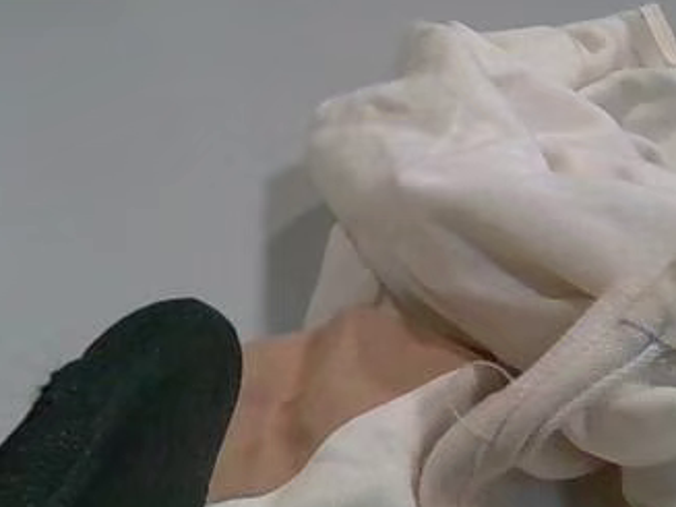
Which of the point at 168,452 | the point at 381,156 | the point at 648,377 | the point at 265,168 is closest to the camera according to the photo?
the point at 168,452

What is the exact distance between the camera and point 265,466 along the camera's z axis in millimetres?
185

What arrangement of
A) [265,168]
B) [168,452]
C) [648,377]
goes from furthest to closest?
[265,168] > [648,377] > [168,452]

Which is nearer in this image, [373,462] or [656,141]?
[373,462]

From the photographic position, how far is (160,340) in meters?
0.09

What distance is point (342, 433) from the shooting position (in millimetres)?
171

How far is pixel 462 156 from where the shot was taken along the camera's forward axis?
222 mm

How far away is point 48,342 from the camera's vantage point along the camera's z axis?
0.882 feet

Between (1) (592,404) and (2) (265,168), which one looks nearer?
(1) (592,404)

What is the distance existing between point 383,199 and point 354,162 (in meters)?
0.03

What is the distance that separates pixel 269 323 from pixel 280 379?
0.06 meters

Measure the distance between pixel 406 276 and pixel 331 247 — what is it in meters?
0.07

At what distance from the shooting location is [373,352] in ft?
0.67

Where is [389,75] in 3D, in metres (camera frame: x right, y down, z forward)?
(0.026, -0.086, 0.413)

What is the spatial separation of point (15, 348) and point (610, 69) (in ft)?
0.83

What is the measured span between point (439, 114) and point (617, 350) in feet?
0.41

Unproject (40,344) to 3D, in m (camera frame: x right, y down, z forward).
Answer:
(-0.092, 0.029, 0.268)

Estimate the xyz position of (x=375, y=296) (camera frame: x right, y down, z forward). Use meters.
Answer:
(0.010, 0.013, 0.233)

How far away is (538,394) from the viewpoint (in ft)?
0.49

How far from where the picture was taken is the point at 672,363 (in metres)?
0.14

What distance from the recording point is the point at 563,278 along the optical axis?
0.18m

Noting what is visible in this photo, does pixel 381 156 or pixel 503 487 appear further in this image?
pixel 381 156

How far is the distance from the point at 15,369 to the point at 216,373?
18.4cm
